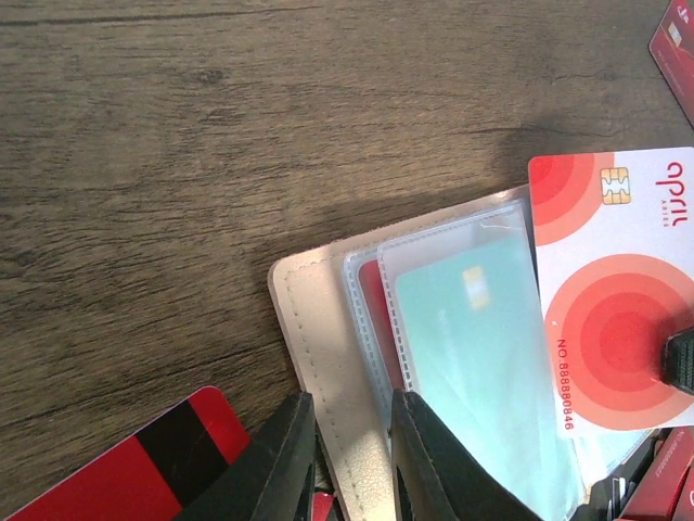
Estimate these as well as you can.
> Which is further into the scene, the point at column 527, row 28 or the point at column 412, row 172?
point at column 527, row 28
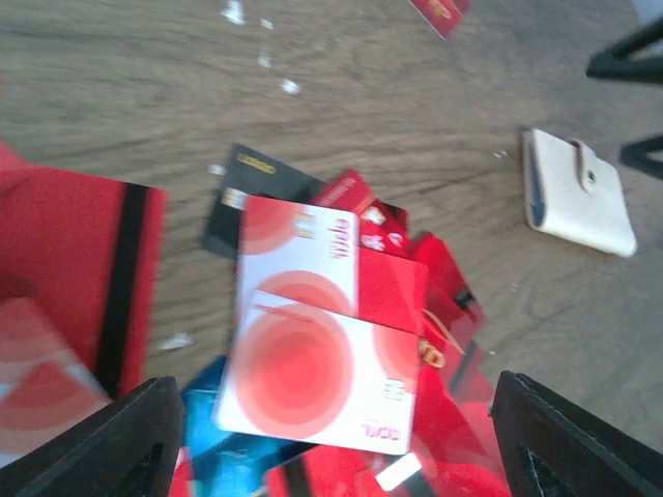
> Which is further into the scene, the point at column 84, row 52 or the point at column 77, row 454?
point at column 84, row 52
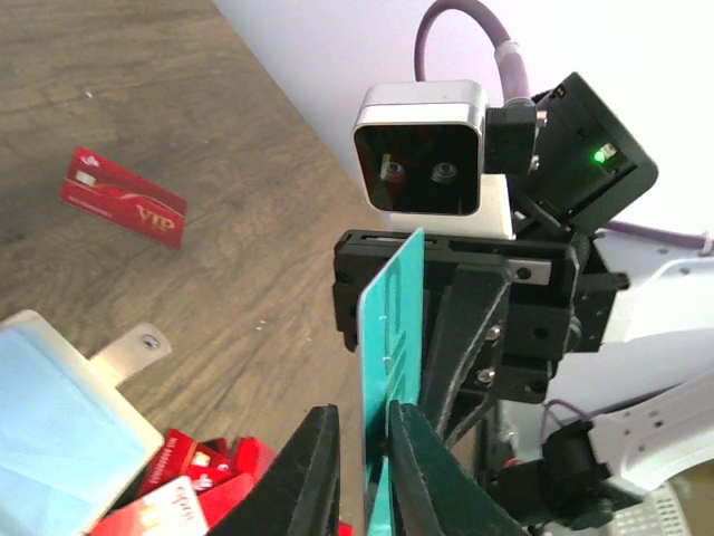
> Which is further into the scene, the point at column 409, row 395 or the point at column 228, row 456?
point at column 228, row 456
